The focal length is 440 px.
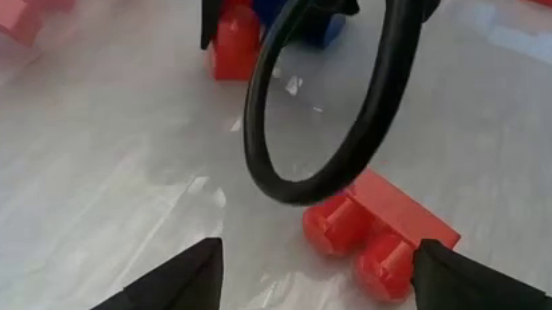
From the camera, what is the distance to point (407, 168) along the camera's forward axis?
25.5cm

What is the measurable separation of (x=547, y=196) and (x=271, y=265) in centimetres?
17.3

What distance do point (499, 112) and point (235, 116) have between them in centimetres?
18.1

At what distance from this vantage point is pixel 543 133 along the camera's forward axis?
29.4 centimetres

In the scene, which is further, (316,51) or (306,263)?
(316,51)

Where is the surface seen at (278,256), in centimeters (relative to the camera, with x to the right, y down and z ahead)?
(0.1, 4.9, 20.6)

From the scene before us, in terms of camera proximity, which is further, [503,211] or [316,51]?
[316,51]

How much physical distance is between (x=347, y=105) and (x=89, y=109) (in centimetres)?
15.9

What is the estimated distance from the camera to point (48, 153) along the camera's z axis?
8.94 inches

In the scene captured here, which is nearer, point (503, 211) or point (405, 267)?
point (405, 267)

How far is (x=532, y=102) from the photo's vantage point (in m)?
0.314

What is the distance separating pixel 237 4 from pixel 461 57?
7.02 inches

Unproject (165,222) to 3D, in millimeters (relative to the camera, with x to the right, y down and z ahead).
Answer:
(-54, 33, 210)

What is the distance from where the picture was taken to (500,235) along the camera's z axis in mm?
233

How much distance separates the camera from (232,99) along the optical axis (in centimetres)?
27.2

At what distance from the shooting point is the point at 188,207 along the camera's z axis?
21.7 centimetres

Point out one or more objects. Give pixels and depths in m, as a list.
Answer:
- loose red block (381, 234): 0.191 m

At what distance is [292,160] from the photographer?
0.247 meters
